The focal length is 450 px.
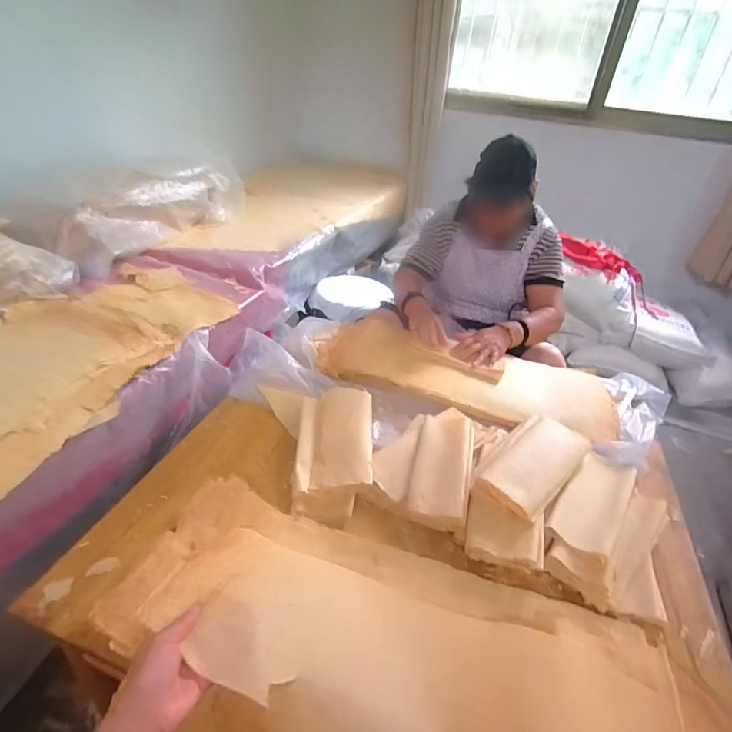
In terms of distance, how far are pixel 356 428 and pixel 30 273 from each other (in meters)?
0.836

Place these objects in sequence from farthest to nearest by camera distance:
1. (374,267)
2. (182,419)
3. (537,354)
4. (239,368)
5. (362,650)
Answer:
(374,267)
(537,354)
(239,368)
(182,419)
(362,650)

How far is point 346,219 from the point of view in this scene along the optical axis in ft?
6.319

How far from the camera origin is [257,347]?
48.14 inches

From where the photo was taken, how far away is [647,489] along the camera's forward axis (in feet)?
3.106

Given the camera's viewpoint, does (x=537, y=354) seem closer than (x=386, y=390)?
No

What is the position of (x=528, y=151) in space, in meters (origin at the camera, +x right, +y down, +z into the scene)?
(0.431, -0.569, 1.191)

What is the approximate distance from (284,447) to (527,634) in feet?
1.789

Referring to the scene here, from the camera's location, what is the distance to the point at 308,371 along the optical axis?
3.618ft

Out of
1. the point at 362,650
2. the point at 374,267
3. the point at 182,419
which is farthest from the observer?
the point at 374,267

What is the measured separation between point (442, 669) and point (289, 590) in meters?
0.227

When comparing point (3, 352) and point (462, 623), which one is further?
point (3, 352)

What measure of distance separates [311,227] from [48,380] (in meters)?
1.228

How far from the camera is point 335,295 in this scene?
5.881 feet

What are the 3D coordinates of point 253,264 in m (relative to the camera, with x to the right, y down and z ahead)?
(-0.348, -0.312, 1.389)

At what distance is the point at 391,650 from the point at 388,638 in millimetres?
15

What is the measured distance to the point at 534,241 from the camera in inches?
54.00

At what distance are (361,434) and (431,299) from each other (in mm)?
703

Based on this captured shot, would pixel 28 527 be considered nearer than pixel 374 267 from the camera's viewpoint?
Yes

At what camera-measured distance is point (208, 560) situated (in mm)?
620

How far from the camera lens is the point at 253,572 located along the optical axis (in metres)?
0.622

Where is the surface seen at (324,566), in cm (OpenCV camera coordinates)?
(-6.4, 30.4, 68.2)

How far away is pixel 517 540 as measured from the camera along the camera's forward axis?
2.429ft
